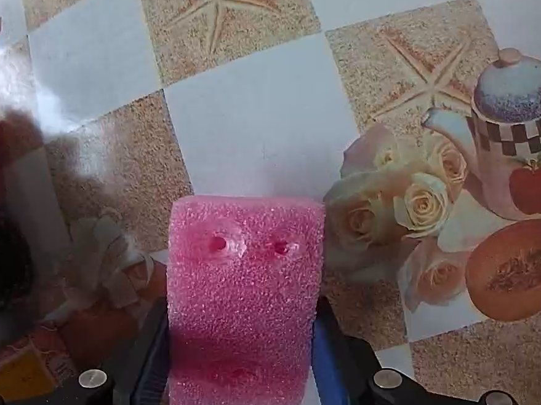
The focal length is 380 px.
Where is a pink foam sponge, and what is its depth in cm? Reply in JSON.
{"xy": [246, 280], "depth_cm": 10.3}
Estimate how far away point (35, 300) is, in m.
0.17
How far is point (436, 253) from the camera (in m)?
0.13
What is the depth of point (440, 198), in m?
0.13
